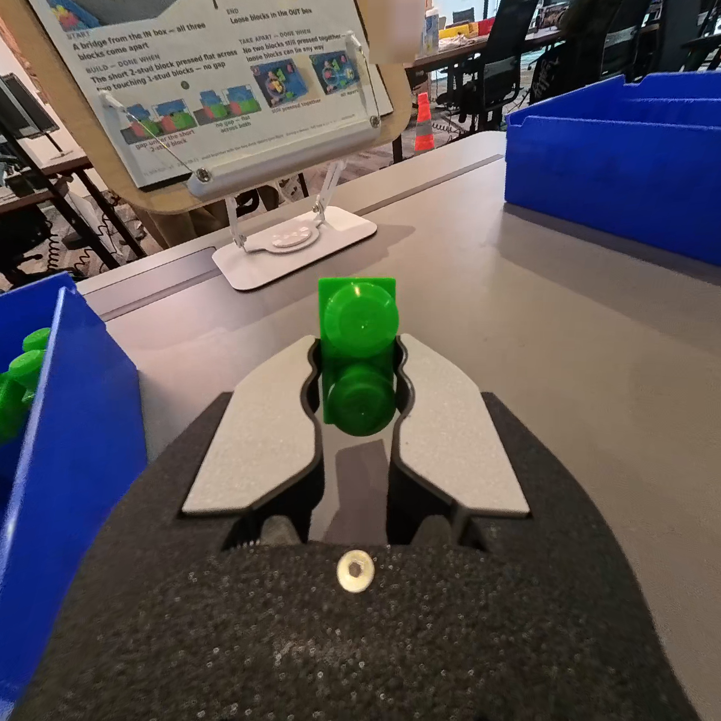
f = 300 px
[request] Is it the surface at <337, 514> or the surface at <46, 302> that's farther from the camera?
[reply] The surface at <46, 302>.
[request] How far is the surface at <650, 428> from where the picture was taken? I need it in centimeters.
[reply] 18.7 cm.
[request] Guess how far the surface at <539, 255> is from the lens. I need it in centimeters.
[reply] 33.4 cm.
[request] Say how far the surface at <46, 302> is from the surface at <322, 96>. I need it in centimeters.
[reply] 32.7 cm.
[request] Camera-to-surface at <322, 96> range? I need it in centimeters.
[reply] 32.0 cm.
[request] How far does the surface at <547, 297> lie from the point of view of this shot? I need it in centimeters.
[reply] 28.5 cm.
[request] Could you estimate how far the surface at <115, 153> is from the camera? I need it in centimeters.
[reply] 26.3 cm.
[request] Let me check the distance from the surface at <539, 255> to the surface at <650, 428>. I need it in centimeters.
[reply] 21.7 cm.
